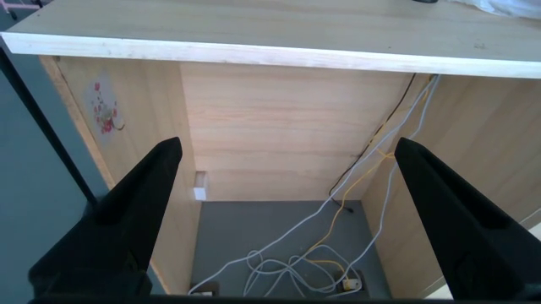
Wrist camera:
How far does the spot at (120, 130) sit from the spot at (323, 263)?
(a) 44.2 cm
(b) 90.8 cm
(b)
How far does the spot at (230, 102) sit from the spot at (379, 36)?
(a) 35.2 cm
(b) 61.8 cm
(b)
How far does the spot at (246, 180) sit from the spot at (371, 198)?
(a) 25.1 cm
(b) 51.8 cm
(b)
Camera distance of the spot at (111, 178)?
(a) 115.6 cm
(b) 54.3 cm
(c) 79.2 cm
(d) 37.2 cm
(d)
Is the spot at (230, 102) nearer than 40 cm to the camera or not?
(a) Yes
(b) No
(b)
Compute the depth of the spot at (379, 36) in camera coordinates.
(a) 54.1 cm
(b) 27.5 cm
(b)
